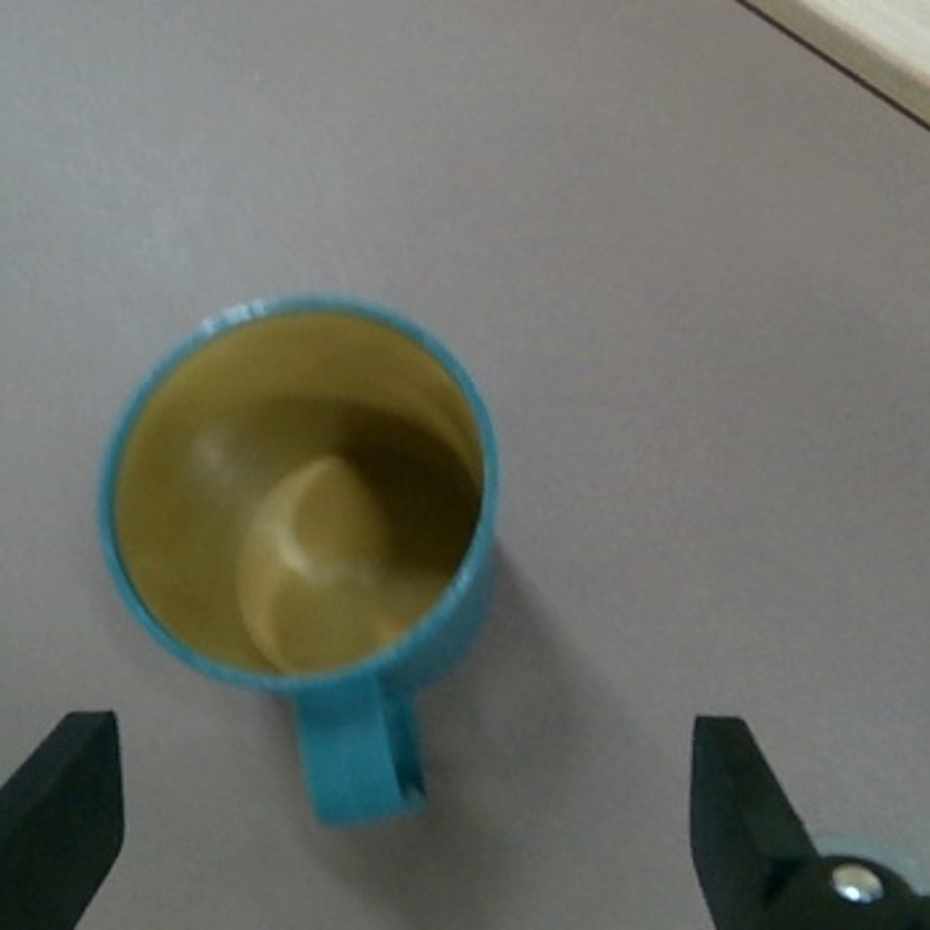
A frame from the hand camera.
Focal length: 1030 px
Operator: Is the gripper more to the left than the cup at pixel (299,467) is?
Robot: no
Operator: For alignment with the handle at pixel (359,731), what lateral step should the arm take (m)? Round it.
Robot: left 0.01 m
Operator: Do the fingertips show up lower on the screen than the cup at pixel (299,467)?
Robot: yes
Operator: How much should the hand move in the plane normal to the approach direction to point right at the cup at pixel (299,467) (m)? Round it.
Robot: left 0.04 m, then up 0.03 m
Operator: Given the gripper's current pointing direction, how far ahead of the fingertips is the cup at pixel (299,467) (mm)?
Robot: 140 mm
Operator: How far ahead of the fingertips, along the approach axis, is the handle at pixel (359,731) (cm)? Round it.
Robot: 3 cm
